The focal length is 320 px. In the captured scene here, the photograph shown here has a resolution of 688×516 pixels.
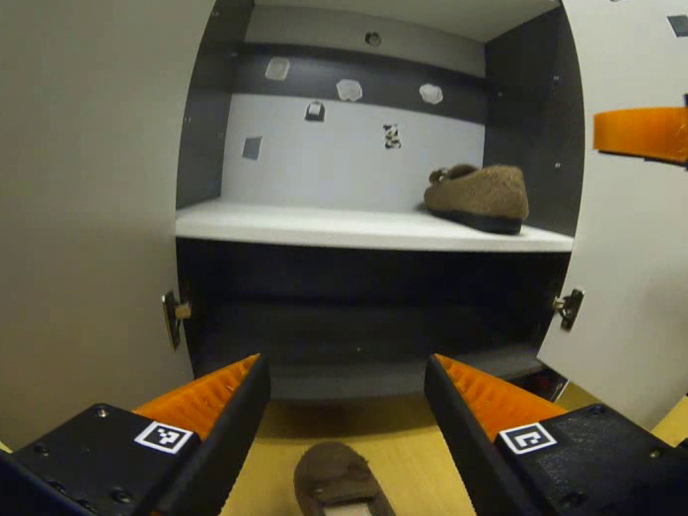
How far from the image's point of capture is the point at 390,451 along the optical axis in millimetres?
339

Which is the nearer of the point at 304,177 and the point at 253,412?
the point at 253,412

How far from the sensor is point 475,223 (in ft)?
1.127

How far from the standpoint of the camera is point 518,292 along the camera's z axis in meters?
0.435

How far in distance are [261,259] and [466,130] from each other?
0.458 m

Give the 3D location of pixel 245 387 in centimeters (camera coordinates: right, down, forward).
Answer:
(-4.3, 6.6, 12.4)

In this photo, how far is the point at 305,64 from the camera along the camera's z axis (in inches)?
16.96

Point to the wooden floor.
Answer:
(270, 478)

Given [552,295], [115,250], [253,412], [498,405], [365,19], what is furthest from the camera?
[365,19]

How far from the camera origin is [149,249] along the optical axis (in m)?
0.195

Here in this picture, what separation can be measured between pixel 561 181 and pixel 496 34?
375mm

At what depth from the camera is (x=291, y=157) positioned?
1.606 ft

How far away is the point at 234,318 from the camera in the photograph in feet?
1.442

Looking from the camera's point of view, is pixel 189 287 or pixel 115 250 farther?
pixel 189 287

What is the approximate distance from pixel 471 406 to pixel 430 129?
20.75 inches

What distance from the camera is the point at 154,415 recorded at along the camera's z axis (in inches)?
3.46

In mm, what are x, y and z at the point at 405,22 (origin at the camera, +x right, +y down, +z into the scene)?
(113, -490, 420)

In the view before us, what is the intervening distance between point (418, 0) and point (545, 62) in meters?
0.245
